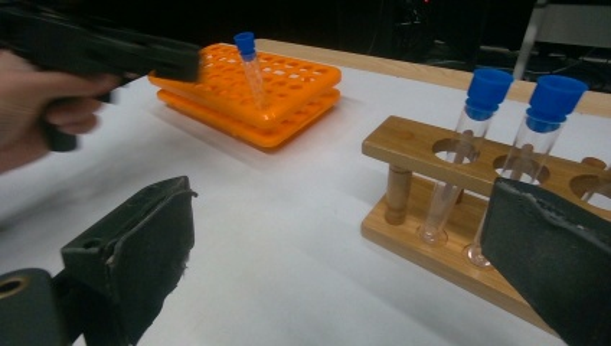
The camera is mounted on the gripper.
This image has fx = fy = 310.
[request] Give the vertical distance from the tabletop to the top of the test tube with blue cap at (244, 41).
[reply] roughly 11.5 centimetres
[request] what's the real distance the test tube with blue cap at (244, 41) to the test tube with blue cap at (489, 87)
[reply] roughly 19.1 centimetres
